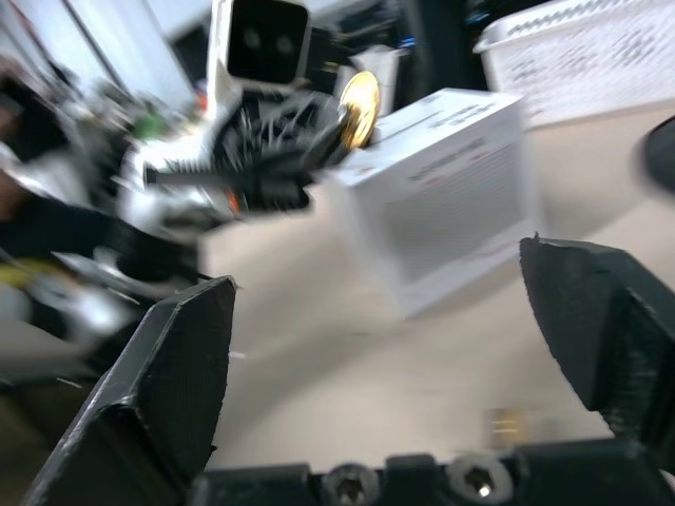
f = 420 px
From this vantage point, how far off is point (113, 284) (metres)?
0.351

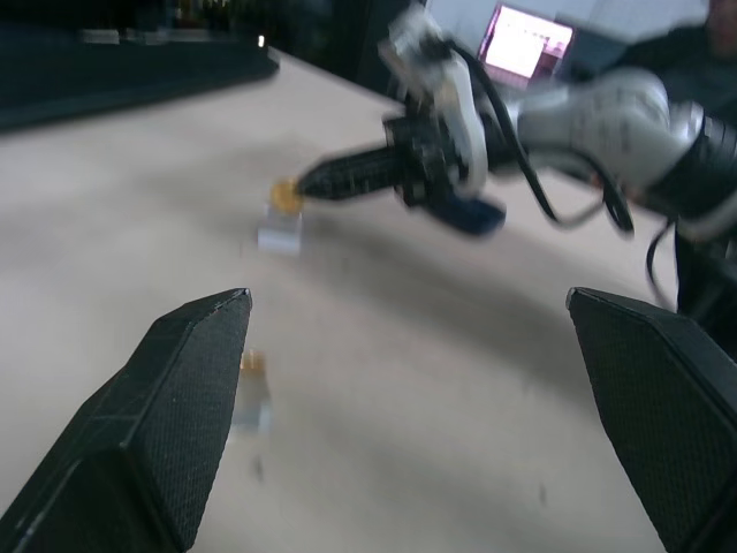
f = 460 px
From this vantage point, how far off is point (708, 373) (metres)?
0.063

